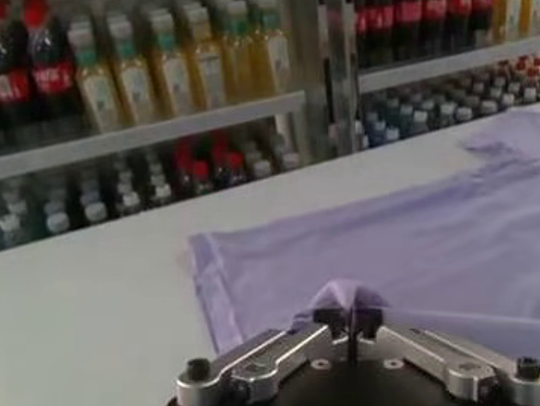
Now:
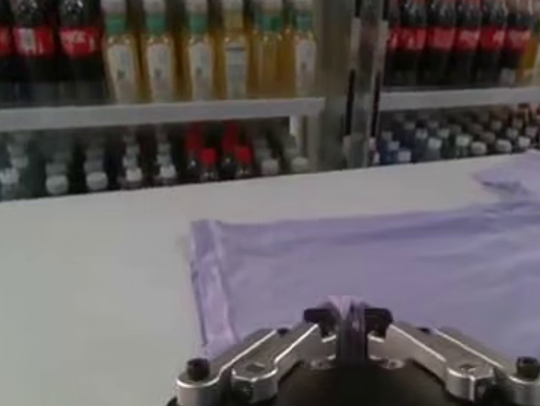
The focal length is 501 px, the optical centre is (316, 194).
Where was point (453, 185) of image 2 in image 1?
[438, 156]
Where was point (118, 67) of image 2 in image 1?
[96, 97]
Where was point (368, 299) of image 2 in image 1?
[369, 282]
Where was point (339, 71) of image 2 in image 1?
[314, 62]
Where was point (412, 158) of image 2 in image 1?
[400, 135]
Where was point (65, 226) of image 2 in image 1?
[68, 263]
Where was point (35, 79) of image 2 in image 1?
[17, 124]
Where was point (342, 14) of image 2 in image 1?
[307, 5]
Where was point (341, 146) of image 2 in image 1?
[328, 135]
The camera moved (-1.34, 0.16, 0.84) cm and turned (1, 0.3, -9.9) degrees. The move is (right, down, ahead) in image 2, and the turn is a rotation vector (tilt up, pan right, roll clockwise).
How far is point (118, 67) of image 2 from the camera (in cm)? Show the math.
Match in image 1: (96, 97)
Lens distortion: small
With the camera's turn undone = (96, 97) rotated by (-1, -0.3, 9.9) degrees = (113, 69)
Shift in x = 113 - 118 = -5 px, too small to triangulate
Estimated depth ≈ 92.3 cm
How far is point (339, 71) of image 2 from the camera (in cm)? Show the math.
Match in image 1: (314, 62)
Lens distortion: small
With the camera's turn undone = (314, 62) rotated by (-1, -0.3, 9.9) degrees = (333, 73)
Shift in x = 333 - 339 = -6 px, too small to triangulate
Estimated depth ≈ 100.7 cm
